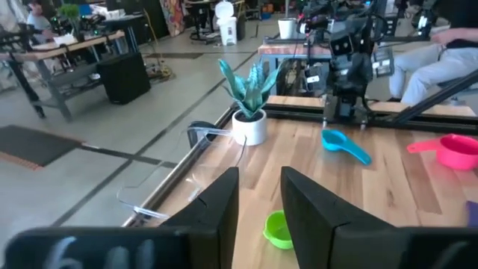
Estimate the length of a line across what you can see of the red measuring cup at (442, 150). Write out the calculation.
True span ≈ 6.7 cm
Edge pixels: (441, 163), (445, 135)
Span in the image = sqrt((445 - 441)^2 + (163 - 135)^2) = 28 px
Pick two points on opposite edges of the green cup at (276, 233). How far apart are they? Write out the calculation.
True span ≈ 5.8 cm
Edge pixels: (271, 214), (280, 248)
Span in the image = sqrt((280 - 271)^2 + (248 - 214)^2) = 35 px
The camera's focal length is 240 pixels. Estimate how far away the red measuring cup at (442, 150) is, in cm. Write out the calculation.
Depth = focal length * true span / span in the image = 240 * 6.7 / 28 = 57.4 cm
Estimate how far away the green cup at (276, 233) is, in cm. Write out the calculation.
Depth = focal length * true span / span in the image = 240 * 5.8 / 35 = 39.8 cm
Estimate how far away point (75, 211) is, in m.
1.68
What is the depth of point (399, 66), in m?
1.84
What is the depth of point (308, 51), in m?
1.63
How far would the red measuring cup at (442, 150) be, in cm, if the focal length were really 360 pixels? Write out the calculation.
Depth = focal length * true span / span in the image = 360 * 6.7 / 28 = 86.1 cm
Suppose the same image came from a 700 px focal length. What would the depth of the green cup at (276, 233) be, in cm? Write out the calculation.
Depth = focal length * true span / span in the image = 700 * 5.8 / 35 = 116.0 cm
